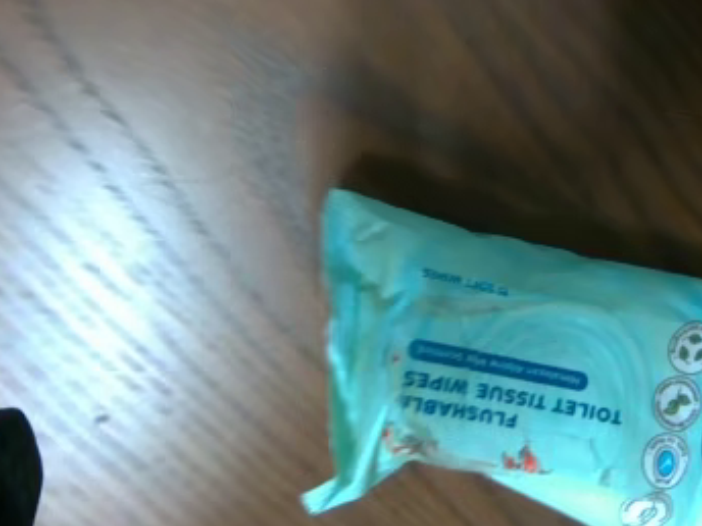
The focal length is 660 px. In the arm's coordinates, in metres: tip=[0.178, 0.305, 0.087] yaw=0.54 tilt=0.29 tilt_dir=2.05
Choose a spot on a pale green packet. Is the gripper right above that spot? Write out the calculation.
Pale green packet: pixel (531, 359)
Spot straight below the gripper: (351, 314)
Error right in the image ≈ 0.045 m
Error up in the image ≈ -0.012 m
Image right, in the arm's axes = (cos(yaw), sin(yaw)) = (cos(0.54), sin(0.54)) = (0.858, 0.514)
Image up, in the arm's axes = (-sin(yaw), cos(yaw)) = (-0.514, 0.858)
Move = error right · image right + error up · image up = 0.045 · (0.858, 0.514) + (-0.012) · (-0.514, 0.858) = (0.045, 0.013) m
Target = tip + move = (0.178, 0.305) + (0.045, 0.013) = (0.223, 0.318) m
Distance to move = √(0.045² + 0.013²) = 0.047 m
Lined up (within 0.02 m)? 0.047 ≥ 0.02, so no
